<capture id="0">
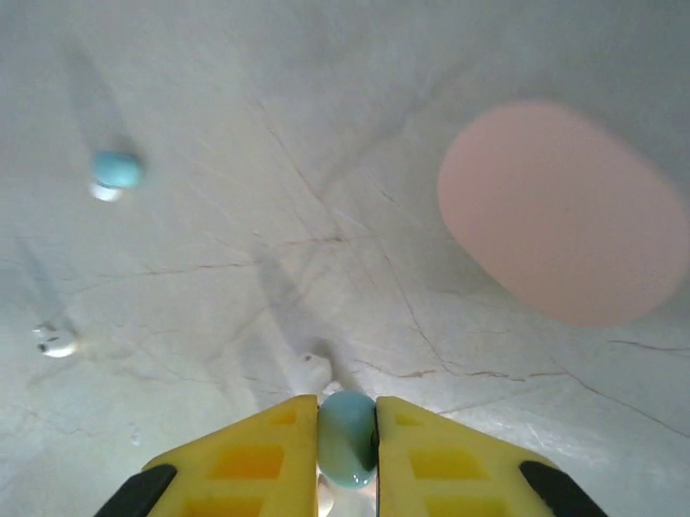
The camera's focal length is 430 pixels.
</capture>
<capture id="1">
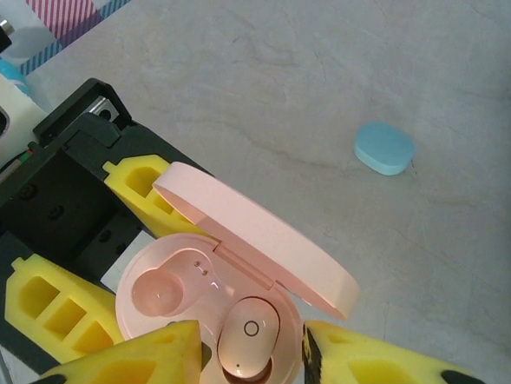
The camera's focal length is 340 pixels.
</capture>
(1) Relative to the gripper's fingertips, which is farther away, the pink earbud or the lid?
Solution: the lid
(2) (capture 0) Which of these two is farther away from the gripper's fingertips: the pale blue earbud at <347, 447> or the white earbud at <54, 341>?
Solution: the white earbud
